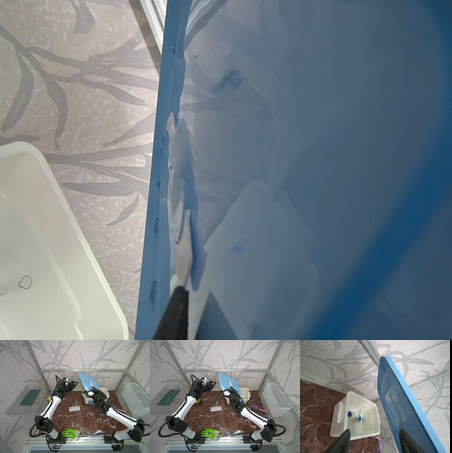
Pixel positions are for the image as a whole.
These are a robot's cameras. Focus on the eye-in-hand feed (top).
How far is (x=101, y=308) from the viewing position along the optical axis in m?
0.42

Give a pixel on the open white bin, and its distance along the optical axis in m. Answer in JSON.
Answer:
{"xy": [66, 221], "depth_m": 0.375}

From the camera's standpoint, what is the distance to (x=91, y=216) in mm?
540

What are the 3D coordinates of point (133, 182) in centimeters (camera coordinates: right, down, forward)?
(-18.5, 2.1, 52.1)

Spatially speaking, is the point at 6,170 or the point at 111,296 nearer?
the point at 6,170

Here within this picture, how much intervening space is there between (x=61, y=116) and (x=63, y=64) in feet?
0.28

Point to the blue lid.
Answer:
[372,113]

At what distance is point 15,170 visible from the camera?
0.34 meters

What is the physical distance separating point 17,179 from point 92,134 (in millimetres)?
152

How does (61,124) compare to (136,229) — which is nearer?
(61,124)

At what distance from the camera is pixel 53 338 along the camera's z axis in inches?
16.59

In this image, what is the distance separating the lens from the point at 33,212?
14.42 inches

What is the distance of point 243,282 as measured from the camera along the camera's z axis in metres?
0.07

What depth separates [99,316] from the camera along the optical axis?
1.383 feet

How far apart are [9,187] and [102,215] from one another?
8.09 inches

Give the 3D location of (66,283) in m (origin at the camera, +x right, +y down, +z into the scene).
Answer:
(-0.243, 0.159, 0.404)

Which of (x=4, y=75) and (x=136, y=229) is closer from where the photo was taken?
(x=4, y=75)

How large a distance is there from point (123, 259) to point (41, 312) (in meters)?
0.19

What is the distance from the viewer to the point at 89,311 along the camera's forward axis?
0.42 m
